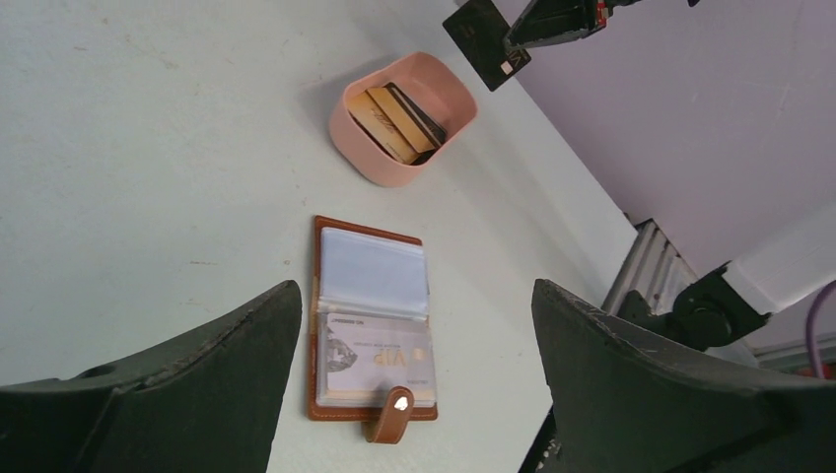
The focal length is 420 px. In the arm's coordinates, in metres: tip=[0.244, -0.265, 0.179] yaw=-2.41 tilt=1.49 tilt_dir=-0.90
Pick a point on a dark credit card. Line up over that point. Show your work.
Dark credit card: pixel (477, 27)
Spot straight below the gripper: (271, 392)
Gap right in the image ≈ 0.109 m
Gap up in the image ≈ 0.349 m
Image right, in the arm's axes = (cos(yaw), sin(yaw)) = (cos(-2.41), sin(-2.41)) = (-0.744, -0.668)
Image up, in the arm's axes = (-sin(yaw), cos(yaw)) = (0.668, -0.744)
Move = gap right × image right + gap up × image up = 0.109 × (-0.744, -0.668) + 0.349 × (0.668, -0.744) = (0.152, -0.332) m
Goal = tip + move = (0.244, -0.265) + (0.152, -0.332) = (0.396, -0.597) m
Length of the move = √(0.152² + (-0.332)²) = 0.365 m
Lined up to begin with (within 0.02 m)? 0.365 ≥ 0.02, so no
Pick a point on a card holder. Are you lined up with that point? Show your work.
Card holder: pixel (320, 413)
Spot straight below the gripper: (271, 392)
Gap right in the image ≈ 0.032 m
Gap up in the image ≈ -0.010 m
Image right, in the arm's axes = (cos(yaw), sin(yaw)) = (cos(-2.41), sin(-2.41)) = (-0.744, -0.668)
Image up, in the arm's axes = (-sin(yaw), cos(yaw)) = (0.668, -0.744)
Move = gap right × image right + gap up × image up = 0.032 × (-0.744, -0.668) + (-0.010) × (0.668, -0.744) = (-0.030, -0.014) m
Goal = tip + move = (0.244, -0.265) + (-0.030, -0.014) = (0.214, -0.279) m
Length of the move = √((-0.030)² + (-0.014)²) = 0.033 m
Lined up (within 0.02 m)? 0.033 ≥ 0.02, so no
